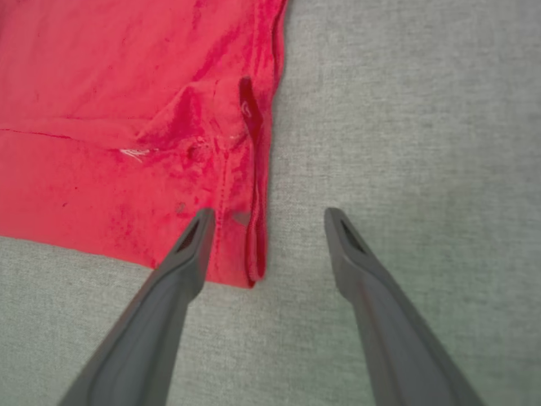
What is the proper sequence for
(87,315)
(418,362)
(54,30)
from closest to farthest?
(418,362) → (87,315) → (54,30)

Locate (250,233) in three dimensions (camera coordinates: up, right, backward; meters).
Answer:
(-0.013, -0.009, -0.121)

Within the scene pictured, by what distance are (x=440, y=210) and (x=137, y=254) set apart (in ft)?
0.471

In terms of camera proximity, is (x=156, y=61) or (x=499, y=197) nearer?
(x=499, y=197)

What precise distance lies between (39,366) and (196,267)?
0.165 meters

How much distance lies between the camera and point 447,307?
105 millimetres

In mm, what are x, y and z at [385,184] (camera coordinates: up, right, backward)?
(8, 48, -116)

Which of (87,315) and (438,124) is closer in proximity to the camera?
(438,124)

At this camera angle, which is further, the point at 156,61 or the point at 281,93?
the point at 156,61

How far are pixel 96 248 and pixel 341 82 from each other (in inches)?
6.17

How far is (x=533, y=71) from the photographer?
10.9 centimetres

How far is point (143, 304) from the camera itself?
6.7 centimetres

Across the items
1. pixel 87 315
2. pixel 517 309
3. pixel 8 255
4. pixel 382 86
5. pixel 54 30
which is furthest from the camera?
pixel 54 30

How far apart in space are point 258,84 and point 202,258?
0.090 metres

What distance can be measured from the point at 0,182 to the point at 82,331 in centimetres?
12.5

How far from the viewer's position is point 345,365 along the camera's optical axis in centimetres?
11.2

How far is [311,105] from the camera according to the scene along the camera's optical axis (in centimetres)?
13.0

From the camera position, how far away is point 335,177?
0.122m

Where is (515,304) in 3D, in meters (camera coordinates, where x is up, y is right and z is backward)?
(-0.037, 0.090, -0.099)

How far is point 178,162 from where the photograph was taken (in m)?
0.141

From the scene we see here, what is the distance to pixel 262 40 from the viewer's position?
0.454 feet

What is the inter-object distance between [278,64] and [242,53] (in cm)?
2.2

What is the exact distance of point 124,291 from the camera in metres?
0.144
